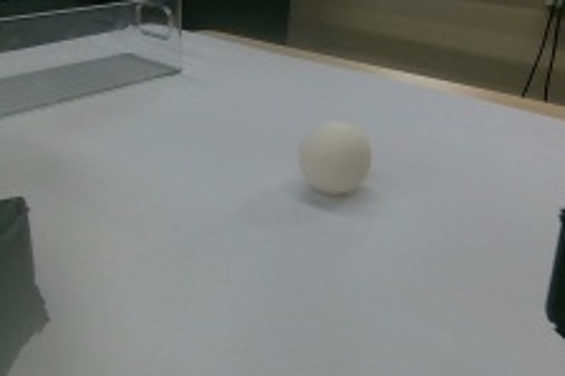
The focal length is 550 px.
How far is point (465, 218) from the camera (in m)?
0.287
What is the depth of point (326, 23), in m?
1.860
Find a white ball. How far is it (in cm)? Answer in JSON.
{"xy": [336, 150], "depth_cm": 28.8}
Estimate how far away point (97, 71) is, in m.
0.455
